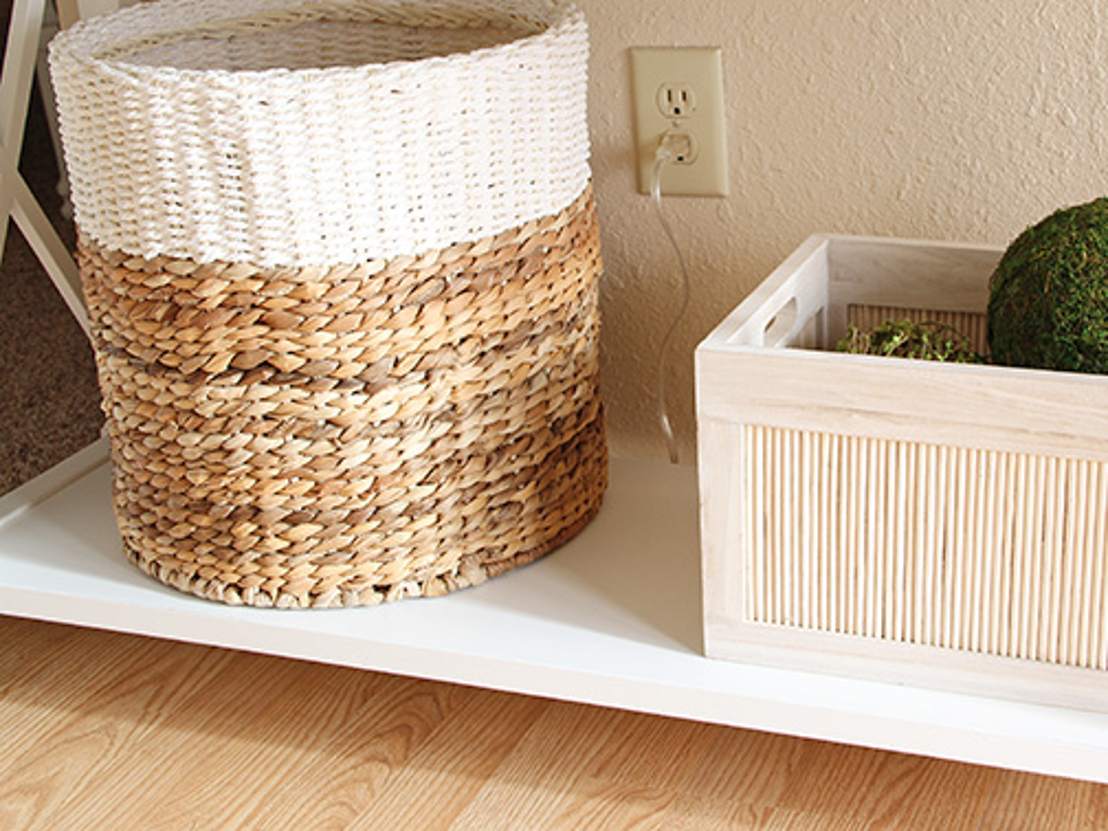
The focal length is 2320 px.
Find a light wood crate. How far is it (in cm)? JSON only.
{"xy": [1034, 500], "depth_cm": 141.7}
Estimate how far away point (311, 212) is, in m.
1.497
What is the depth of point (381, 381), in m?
1.534
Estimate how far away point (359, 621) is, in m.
1.590
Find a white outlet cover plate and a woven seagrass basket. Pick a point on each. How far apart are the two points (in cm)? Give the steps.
White outlet cover plate: at (691, 124), depth ≈ 178.0 cm
Woven seagrass basket: at (341, 282), depth ≈ 151.2 cm
Difference in the image plane ≈ 26.0 cm
Depth difference = 178.0 - 151.2 = 26.8 cm
Straight-line distance = √(difference in the image plane² + depth difference²) = √(26.0² + 26.8²) = 37.3 cm
